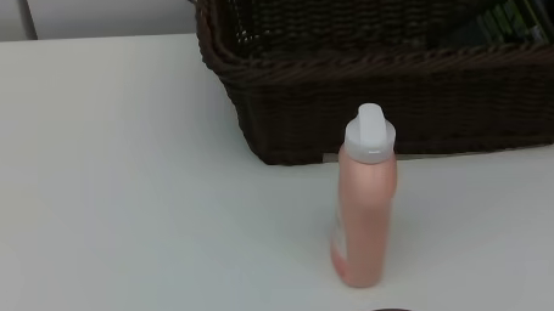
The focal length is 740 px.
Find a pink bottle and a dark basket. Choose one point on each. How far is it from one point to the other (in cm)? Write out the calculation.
Pink bottle: pixel (367, 159), depth ≈ 40.7 cm
Dark basket: pixel (305, 43), depth ≈ 62.4 cm
Offset across the image ≈ 13.1 cm
Depth offset = 62.4 - 40.7 = 21.7 cm
Straight-line distance = √(offset across the image² + depth offset²) = √(13.1² + 21.7²) = 25.3 cm
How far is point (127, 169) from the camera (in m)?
0.541
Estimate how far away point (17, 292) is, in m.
0.466
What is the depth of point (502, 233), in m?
0.503
